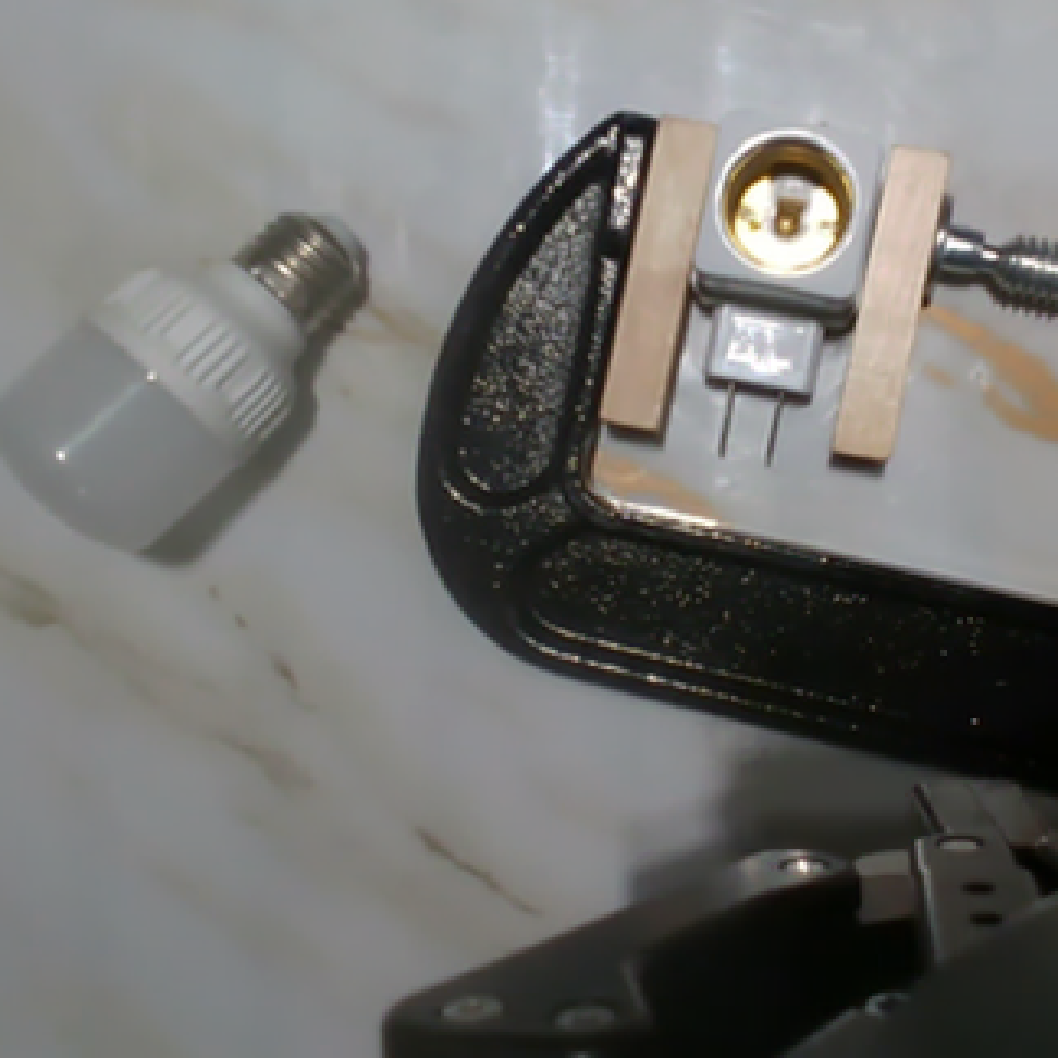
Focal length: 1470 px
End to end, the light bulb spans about 92 mm.
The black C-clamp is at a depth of 363 mm.
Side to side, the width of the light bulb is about 48 mm.
